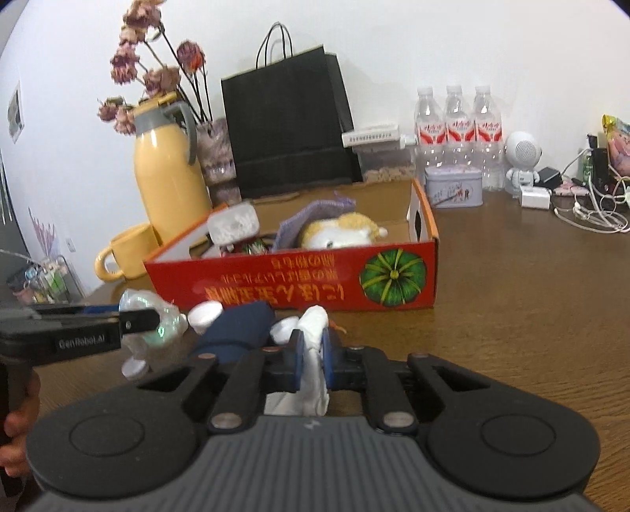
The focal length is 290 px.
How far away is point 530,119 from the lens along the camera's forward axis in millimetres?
450

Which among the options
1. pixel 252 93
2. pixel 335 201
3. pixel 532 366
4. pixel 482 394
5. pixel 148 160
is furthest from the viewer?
pixel 252 93

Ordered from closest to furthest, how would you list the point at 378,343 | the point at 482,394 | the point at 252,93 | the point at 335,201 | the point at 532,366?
the point at 482,394 < the point at 532,366 < the point at 378,343 < the point at 335,201 < the point at 252,93

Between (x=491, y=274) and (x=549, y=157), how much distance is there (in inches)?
18.12

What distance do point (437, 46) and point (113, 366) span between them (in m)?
0.770

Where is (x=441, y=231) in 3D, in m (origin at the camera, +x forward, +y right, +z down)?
(0.401, 0.186, -0.047)

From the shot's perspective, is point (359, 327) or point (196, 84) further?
point (196, 84)

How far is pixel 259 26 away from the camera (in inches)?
20.62

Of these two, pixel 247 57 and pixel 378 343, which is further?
pixel 247 57

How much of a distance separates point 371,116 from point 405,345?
522 millimetres

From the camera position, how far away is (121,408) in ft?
0.166

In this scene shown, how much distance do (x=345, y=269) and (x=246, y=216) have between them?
0.534ft

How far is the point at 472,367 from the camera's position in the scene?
185 millimetres

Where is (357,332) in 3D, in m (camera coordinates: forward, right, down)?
(0.251, 0.038, 0.061)

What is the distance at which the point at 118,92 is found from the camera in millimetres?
711

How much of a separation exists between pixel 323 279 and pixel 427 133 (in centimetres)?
41.9

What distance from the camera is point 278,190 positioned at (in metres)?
0.600

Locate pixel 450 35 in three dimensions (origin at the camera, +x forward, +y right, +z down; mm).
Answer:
(425, 286, -476)

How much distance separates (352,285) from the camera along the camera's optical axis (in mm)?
260

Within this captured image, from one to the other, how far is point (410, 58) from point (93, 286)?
177.0 cm

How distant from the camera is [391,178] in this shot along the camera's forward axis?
50.8cm

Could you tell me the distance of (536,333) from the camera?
191 millimetres

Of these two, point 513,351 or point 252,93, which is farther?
point 252,93
